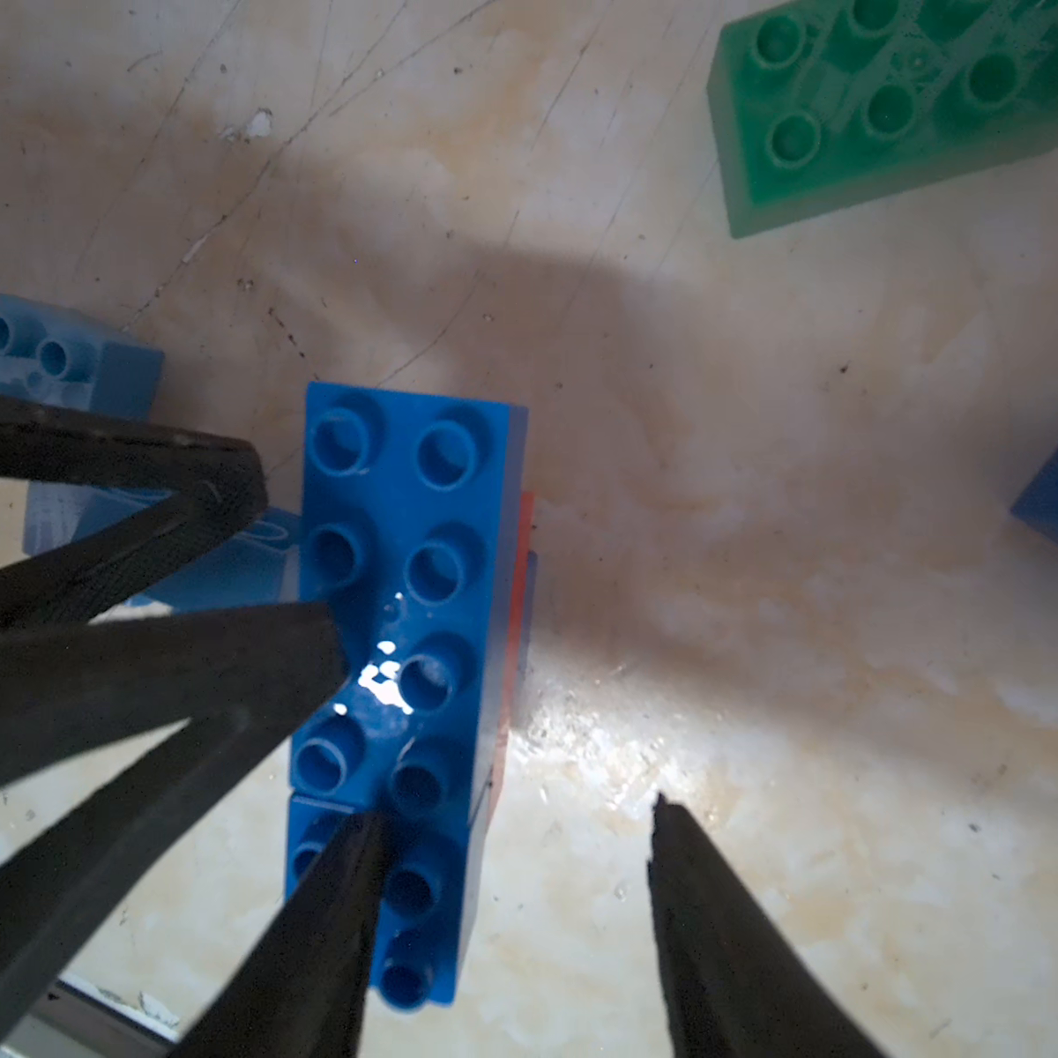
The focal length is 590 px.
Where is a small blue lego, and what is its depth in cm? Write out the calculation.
Location: (413, 465)
Edge pixels: (388, 1003), (417, 395)
Apparent span = sqrt((417 - 388)^2 + (1003 - 395)^2) = 609 px
True span: about 8.8 cm
Distance = focal length * true span / apparent span = 590 * 8.8 / 609 = 8.5 cm
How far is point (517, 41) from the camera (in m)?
0.136
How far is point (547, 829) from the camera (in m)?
0.155
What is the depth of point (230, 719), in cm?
8.2
